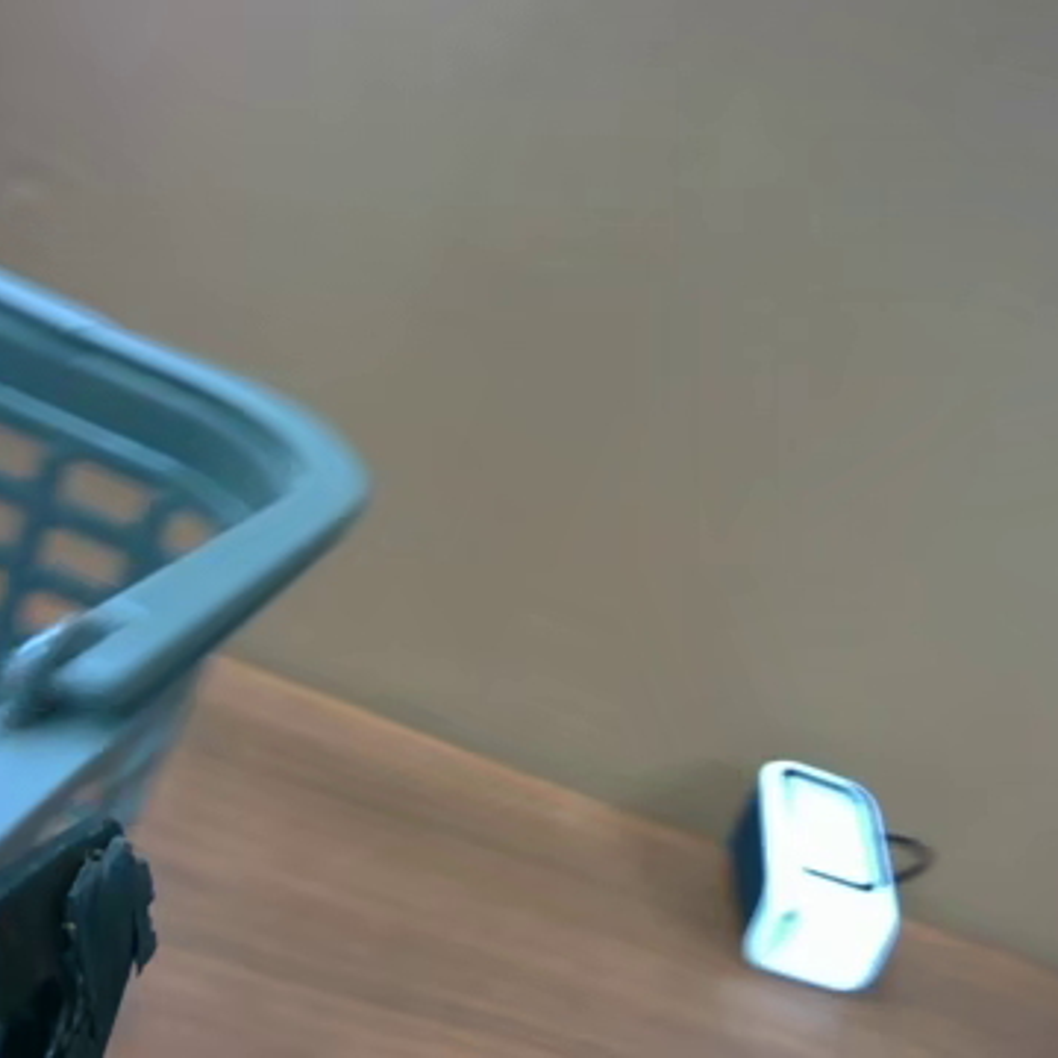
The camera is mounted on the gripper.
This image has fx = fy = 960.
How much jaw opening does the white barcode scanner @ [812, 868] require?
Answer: roughly 10.5 centimeters
